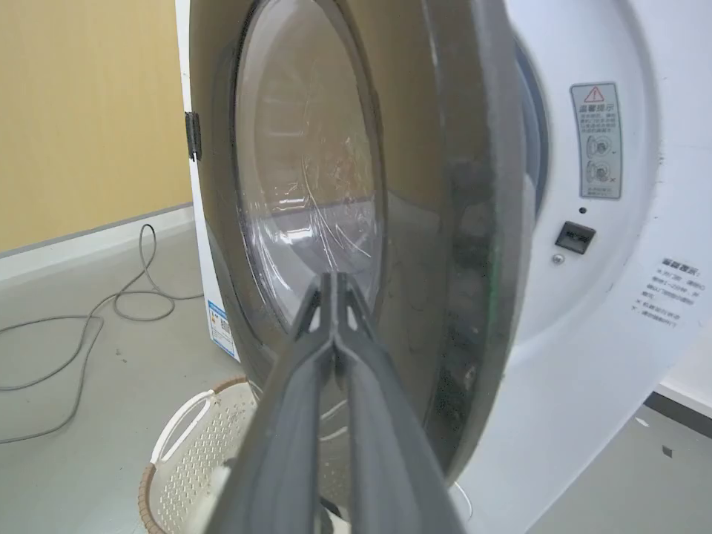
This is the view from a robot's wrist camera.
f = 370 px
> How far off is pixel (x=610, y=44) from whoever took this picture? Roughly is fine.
Close to 25cm.
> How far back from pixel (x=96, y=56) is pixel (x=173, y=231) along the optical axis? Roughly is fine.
I'd say 36cm.
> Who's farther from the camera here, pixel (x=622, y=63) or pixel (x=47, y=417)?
That's pixel (x=47, y=417).
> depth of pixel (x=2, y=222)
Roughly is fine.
Roughly 80cm from the viewpoint.
